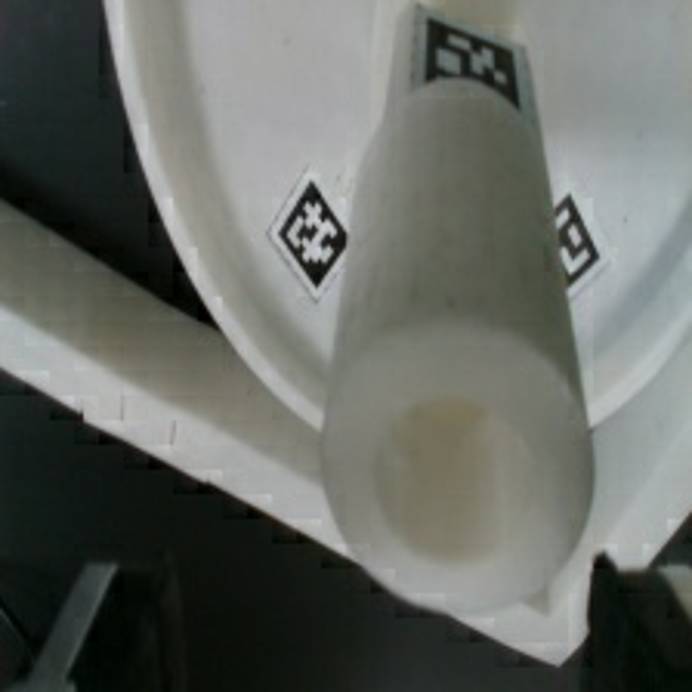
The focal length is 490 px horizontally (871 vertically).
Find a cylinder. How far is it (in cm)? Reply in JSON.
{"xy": [458, 461], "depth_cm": 9.4}
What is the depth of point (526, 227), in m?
0.08
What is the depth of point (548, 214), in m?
0.09
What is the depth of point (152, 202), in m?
0.19
